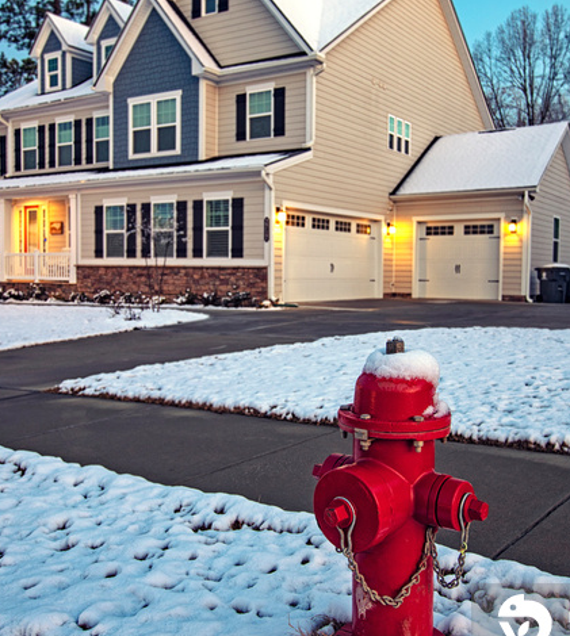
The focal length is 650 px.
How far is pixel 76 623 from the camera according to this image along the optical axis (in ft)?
7.84

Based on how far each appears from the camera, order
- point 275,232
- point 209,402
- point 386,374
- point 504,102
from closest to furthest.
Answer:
point 386,374
point 209,402
point 275,232
point 504,102

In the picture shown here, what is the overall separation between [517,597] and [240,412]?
132 inches

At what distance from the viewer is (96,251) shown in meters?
19.7

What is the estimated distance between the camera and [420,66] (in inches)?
833

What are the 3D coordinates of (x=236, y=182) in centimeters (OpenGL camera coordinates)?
(-126, 355, -1668)

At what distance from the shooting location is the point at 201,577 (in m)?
2.71

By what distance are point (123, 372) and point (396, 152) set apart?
50.0ft

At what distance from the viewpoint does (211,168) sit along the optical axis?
1670 centimetres

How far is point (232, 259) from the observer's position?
16.9 m

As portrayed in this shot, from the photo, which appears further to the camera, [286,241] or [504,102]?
[504,102]

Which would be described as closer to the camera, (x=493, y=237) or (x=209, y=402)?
(x=209, y=402)

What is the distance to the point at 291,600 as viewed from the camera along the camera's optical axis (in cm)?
249

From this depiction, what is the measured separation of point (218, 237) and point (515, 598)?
1538cm

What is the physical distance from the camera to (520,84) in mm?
33130

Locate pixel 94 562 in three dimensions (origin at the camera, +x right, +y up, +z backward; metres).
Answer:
(-0.81, -1.03, -2.88)

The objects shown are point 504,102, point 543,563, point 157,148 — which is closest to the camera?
point 543,563

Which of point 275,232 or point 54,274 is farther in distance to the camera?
point 54,274

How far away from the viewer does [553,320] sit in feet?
37.6

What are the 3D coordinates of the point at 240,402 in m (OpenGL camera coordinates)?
(-0.38, -0.72, -5.68)

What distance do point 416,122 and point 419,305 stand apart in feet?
27.2

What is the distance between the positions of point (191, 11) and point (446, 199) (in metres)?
9.53

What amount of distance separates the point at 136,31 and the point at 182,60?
217cm
